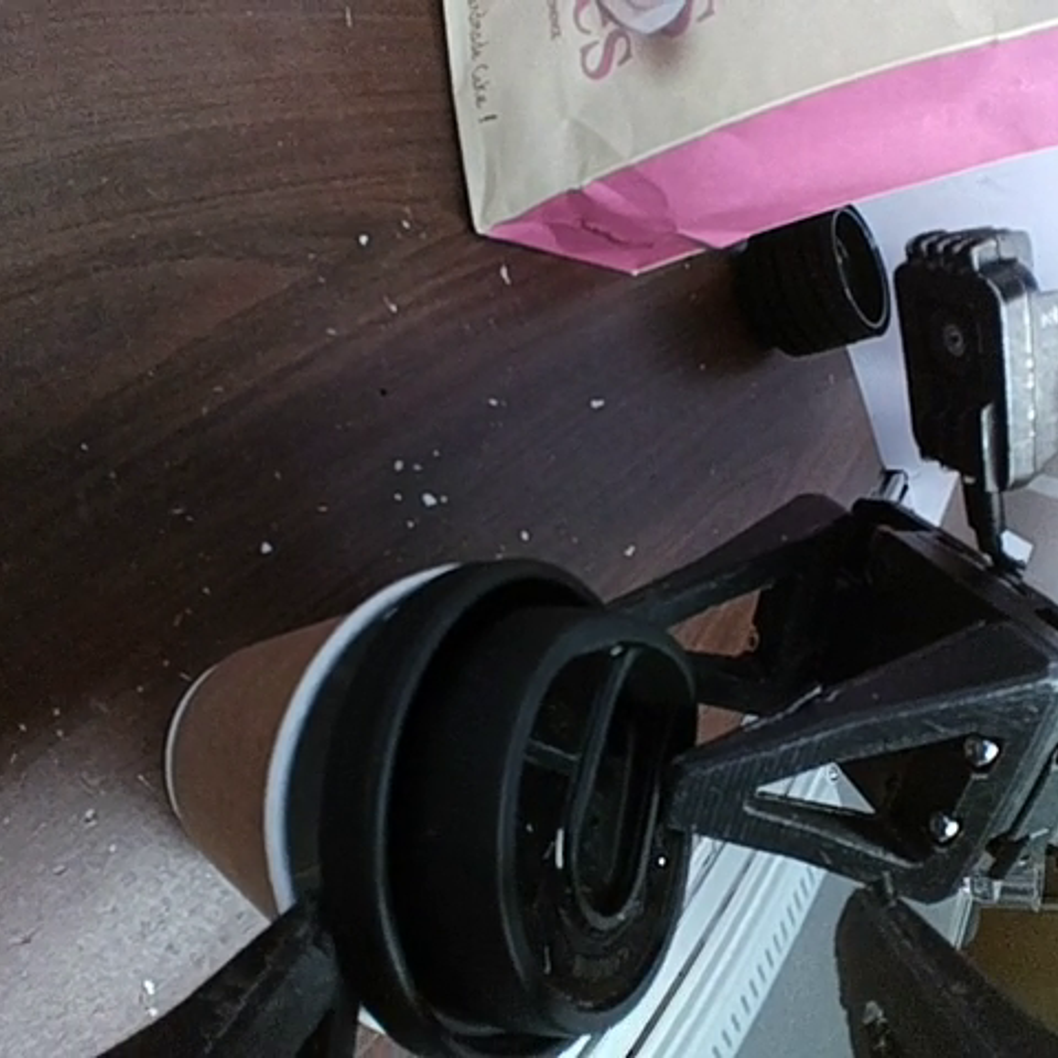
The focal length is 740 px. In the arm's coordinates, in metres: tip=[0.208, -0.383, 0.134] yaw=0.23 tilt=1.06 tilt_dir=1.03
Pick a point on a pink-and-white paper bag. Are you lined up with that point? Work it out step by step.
Pink-and-white paper bag: at (629, 153)
Where the gripper would land if lowered straight down: (544, 916)
Offset right in the picture ≈ 0.069 m
Offset up in the picture ≈ 0.210 m
Picture right, in the arm's axes = (cos(yaw), sin(yaw)) = (cos(0.23), sin(0.23)) = (0.974, 0.228)
Picture up, in the arm's axes = (-sin(yaw), cos(yaw)) = (-0.228, 0.974)
Move = offset right * picture right + offset up * picture up = 0.069 * (0.974, 0.228) + 0.210 * (-0.228, 0.974) = (0.019, 0.220) m
New position = tip + move = (0.208, -0.383) + (0.019, 0.220) = (0.227, -0.163) m
Distance to move = sqrt(0.019^2 + 0.220^2) = 0.221 m
Lined up (within 0.02 m)? 0.221 >= 0.02, so no
